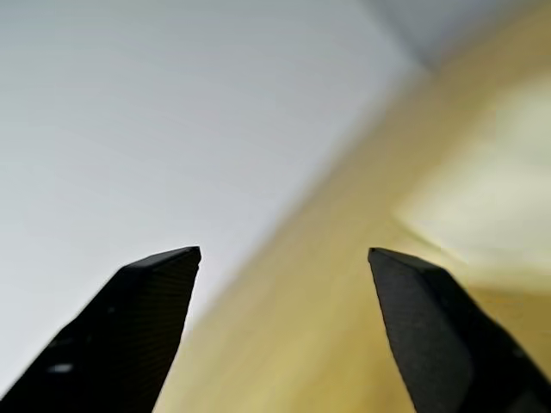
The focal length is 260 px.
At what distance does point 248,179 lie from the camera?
2.065 feet

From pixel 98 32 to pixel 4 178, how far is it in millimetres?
358

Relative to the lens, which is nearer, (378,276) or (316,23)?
(378,276)

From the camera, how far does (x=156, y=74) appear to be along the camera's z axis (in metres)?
0.582

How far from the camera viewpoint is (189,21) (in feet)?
1.969

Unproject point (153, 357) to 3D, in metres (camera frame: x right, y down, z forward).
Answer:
(-0.033, 0.035, 0.067)

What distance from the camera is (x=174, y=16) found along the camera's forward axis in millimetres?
592

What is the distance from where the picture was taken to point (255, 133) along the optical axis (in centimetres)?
62.9

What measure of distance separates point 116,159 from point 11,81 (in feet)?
0.793

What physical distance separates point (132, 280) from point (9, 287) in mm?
720

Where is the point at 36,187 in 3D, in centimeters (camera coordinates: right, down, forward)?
(-49.2, -7.4, 52.5)

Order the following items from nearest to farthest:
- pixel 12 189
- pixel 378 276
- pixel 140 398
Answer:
pixel 140 398, pixel 378 276, pixel 12 189

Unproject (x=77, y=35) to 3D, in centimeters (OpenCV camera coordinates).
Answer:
(-42.4, -39.4, 53.7)

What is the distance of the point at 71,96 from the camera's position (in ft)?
1.758

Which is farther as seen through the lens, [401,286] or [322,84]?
[322,84]

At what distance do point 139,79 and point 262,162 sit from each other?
31.9 cm

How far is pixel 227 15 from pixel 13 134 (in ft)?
1.729

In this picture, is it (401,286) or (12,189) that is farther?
(12,189)

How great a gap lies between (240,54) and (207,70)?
92 mm

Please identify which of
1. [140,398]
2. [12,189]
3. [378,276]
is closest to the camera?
[140,398]

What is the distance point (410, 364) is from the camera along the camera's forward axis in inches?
2.81

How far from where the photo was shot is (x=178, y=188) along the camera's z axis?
1.947 ft

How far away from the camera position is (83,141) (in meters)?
0.546
